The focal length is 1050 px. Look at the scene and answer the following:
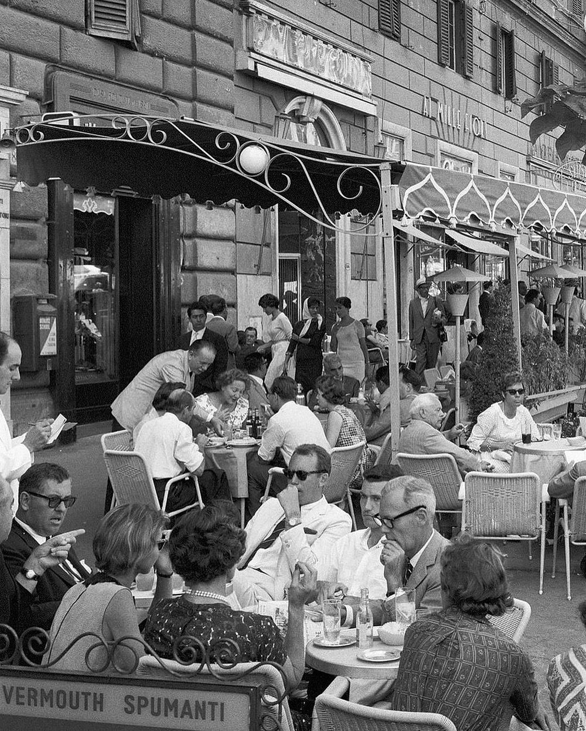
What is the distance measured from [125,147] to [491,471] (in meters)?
3.84

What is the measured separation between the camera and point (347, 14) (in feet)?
61.4

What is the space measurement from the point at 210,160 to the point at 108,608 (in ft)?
15.4

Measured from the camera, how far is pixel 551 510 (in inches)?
311

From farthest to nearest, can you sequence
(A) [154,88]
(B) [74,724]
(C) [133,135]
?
(A) [154,88], (C) [133,135], (B) [74,724]

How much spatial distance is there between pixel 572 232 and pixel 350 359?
355 centimetres

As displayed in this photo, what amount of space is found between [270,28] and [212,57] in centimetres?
222

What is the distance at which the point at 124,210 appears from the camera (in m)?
13.3

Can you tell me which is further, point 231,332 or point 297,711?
point 231,332

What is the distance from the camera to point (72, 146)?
820 cm

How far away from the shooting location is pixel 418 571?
169 inches

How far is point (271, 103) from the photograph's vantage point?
16141 mm

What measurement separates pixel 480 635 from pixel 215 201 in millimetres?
6981

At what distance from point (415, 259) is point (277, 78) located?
832 centimetres

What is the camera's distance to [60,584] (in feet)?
13.8

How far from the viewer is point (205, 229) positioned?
45.1 ft

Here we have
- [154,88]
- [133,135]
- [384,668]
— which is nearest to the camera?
[384,668]

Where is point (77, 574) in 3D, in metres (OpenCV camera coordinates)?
(-0.95, 0.92, 4.66)

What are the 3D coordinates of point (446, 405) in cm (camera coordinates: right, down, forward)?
(179, 47, 1230)

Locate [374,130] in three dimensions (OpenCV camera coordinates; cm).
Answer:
(152, -440, 1970)

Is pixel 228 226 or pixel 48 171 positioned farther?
pixel 228 226

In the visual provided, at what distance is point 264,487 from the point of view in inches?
323

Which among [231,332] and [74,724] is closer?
[74,724]
